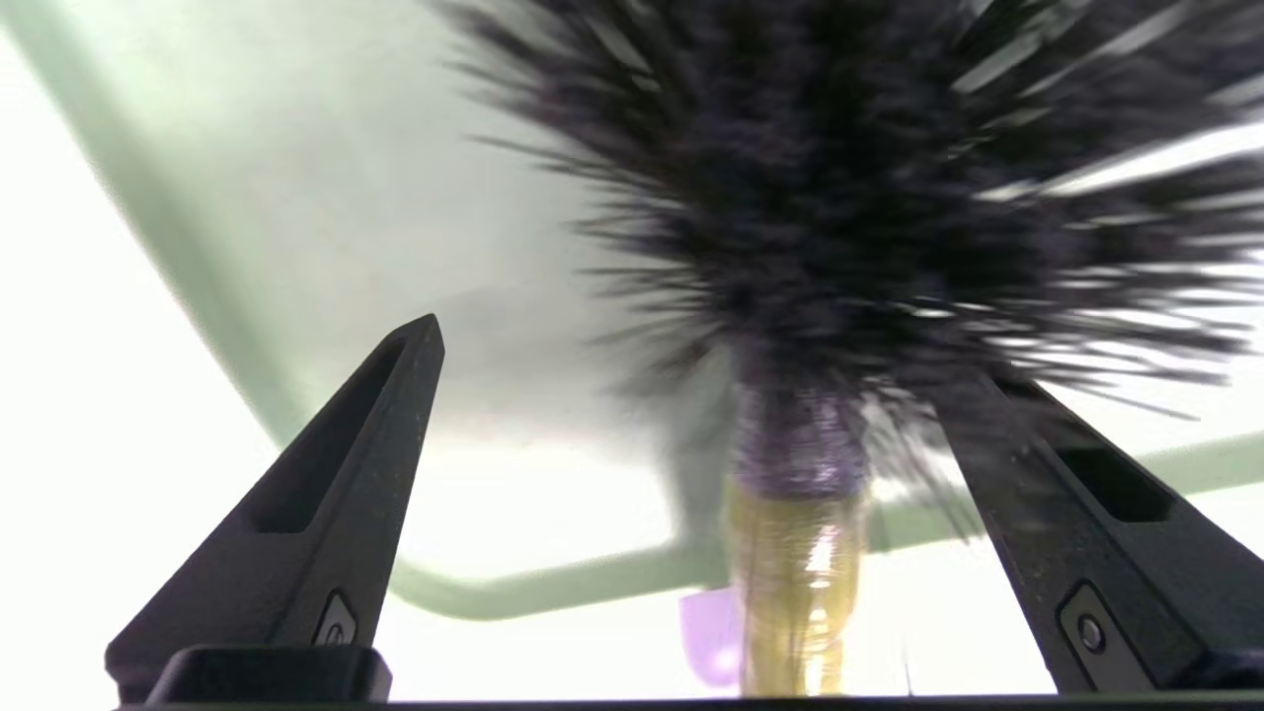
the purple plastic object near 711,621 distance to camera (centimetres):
18.3
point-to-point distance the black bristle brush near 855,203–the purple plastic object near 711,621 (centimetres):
12.7
